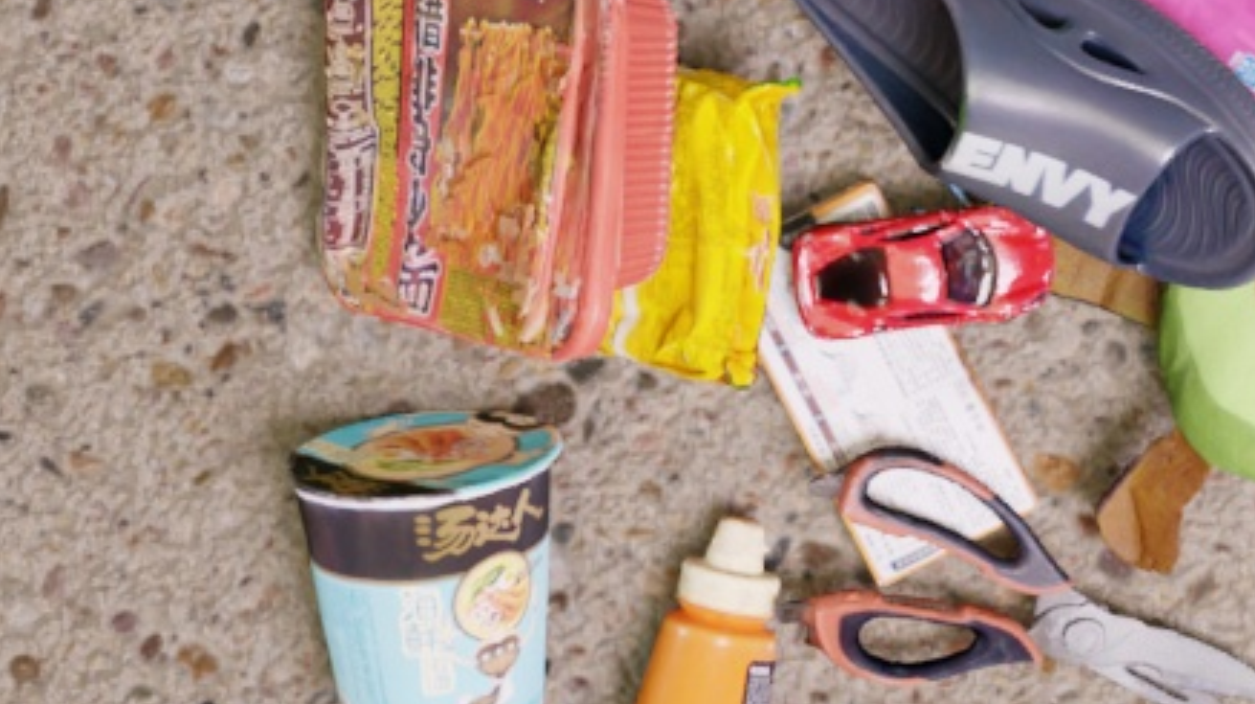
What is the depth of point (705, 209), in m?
1.039
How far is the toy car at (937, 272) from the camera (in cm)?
105.9
